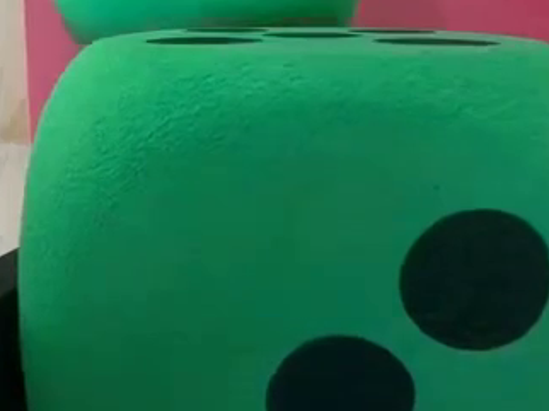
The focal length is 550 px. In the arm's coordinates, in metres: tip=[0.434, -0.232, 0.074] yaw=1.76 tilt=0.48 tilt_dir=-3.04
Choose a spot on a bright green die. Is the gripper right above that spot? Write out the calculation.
Bright green die: at (333, 236)
Going straight down, the gripper lands at: (311, 234)
Offset right in the picture ≈ -0.004 m
Offset up in the picture ≈ 0.002 m
Picture right, in the arm's axes = (cos(yaw), sin(yaw)) = (cos(1.76), sin(1.76)) = (-0.188, 0.982)
Picture up, in the arm's axes = (-sin(yaw), cos(yaw)) = (-0.982, -0.188)
Move = offset right × picture right + offset up × picture up = -0.004 × (-0.188, 0.982) + 0.002 × (-0.982, -0.188) = (-0.001, -0.004) m
New position = tip + move = (0.434, -0.232) + (-0.001, -0.004) = (0.433, -0.236) m
Distance to move = √((-0.001)² + (-0.004)²) = 0.004 m
Lined up (within 0.02 m)? 0.004 < 0.02, so yes
